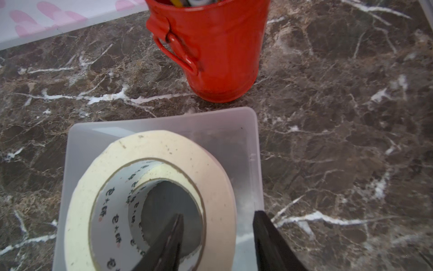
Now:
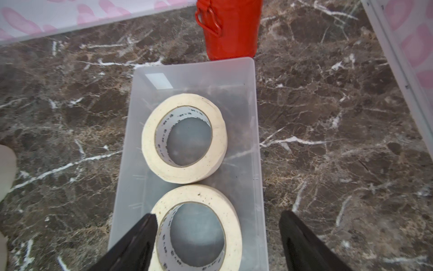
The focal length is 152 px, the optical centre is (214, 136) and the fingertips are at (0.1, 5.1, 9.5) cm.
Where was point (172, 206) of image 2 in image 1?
out of view
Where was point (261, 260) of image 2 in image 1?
out of view
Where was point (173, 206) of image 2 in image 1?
out of view
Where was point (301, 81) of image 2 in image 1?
[326, 121]
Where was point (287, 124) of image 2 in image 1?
[307, 191]
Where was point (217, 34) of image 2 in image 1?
[192, 71]
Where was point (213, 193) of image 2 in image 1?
out of view
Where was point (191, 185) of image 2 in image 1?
out of view
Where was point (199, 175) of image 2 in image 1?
out of view
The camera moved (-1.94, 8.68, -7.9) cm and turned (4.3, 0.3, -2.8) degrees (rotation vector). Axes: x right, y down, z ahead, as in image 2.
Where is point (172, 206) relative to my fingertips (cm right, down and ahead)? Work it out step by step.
Same point in image 1: out of view, so can't triangulate
Depth by eye ≈ 18.2 cm
Right of the camera ≈ -5.1 cm
Down from the camera ≈ 7.9 cm
From the fingertips = (right, down, depth) − fingertips = (-5.1, 7.9, 18.2) − (0.1, 5.1, 9.5) = (-5.2, 2.8, 8.7) cm
Between the fingers? no
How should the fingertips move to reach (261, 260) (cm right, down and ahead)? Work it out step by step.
Same point in image 1: out of view, so can't triangulate
Depth by eye ≈ 18.7 cm
Right of the camera ≈ 5.7 cm
Down from the camera ≈ 14.3 cm
From the fingertips = (right, down, depth) − fingertips = (5.7, 14.3, 18.7) − (0.1, 5.1, 9.5) = (5.6, 9.2, 9.2) cm
Between the fingers? no
